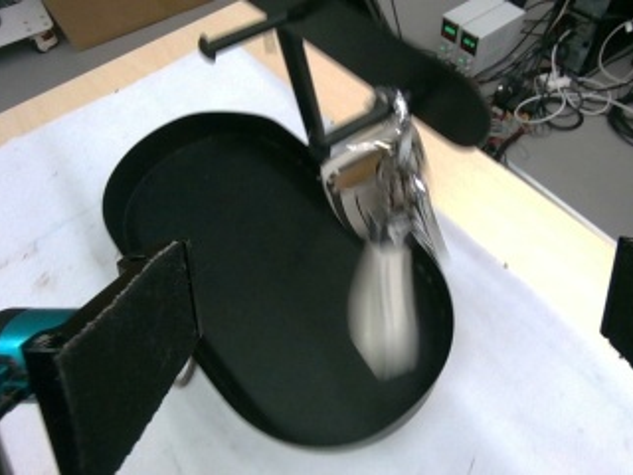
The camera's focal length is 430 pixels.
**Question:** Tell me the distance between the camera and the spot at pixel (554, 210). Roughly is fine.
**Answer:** 0.33 m.

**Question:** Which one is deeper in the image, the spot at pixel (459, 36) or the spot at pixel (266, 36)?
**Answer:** The spot at pixel (459, 36).

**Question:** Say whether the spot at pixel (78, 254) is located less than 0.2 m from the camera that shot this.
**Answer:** No.

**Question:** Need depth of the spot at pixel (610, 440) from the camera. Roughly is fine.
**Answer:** 0.23 m.

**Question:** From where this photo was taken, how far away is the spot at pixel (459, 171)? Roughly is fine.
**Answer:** 0.36 m.

